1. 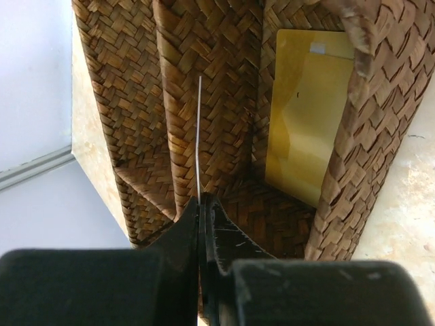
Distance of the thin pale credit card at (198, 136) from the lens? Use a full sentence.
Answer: The thin pale credit card at (198, 136) has a depth from the camera of 183 mm.
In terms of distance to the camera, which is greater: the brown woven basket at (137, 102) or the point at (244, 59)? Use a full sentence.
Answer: For the brown woven basket at (137, 102) versus the point at (244, 59), the deeper object is the brown woven basket at (137, 102).
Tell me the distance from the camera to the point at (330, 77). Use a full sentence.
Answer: From where the picture was taken, the point at (330, 77) is about 163 mm away.
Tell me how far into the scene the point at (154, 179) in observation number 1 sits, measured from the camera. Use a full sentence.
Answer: The camera depth at the point at (154, 179) in observation number 1 is 247 mm.
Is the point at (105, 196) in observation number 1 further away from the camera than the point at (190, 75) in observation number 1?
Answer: Yes
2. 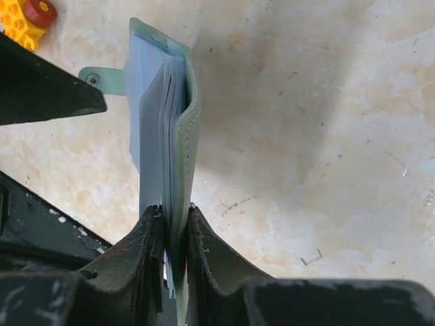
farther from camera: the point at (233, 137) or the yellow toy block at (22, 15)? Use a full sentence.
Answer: Comparing the point at (233, 137) with the yellow toy block at (22, 15), the object at greater depth is the yellow toy block at (22, 15).
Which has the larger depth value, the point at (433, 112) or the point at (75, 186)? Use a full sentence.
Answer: Of the point at (433, 112) and the point at (75, 186), the camera is farther from the point at (75, 186).
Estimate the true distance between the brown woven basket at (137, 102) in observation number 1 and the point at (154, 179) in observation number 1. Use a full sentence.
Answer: The brown woven basket at (137, 102) in observation number 1 and the point at (154, 179) in observation number 1 are 68 mm apart.
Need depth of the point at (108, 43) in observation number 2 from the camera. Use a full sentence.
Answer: Looking through the camera, the point at (108, 43) in observation number 2 is about 271 mm away.
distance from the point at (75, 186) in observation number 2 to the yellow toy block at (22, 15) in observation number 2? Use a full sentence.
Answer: A straight line from the point at (75, 186) in observation number 2 to the yellow toy block at (22, 15) in observation number 2 would be 169 mm long.
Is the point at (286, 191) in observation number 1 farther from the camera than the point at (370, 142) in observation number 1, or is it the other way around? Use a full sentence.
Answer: Given the point at (286, 191) in observation number 1 and the point at (370, 142) in observation number 1, the farther one from the lens is the point at (286, 191) in observation number 1.
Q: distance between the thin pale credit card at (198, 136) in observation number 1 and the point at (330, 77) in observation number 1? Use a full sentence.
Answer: The direct distance between the thin pale credit card at (198, 136) in observation number 1 and the point at (330, 77) in observation number 1 works out to 83 mm.
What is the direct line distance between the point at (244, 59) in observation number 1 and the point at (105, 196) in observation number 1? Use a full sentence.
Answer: The direct distance between the point at (244, 59) in observation number 1 and the point at (105, 196) in observation number 1 works out to 512 mm.
